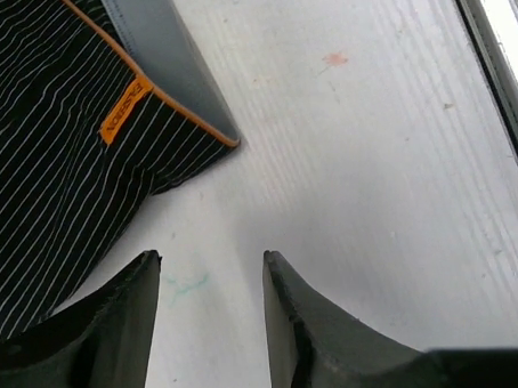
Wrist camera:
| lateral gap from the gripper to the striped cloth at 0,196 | left 96 mm |
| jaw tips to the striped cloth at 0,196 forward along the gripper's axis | 46 mm |
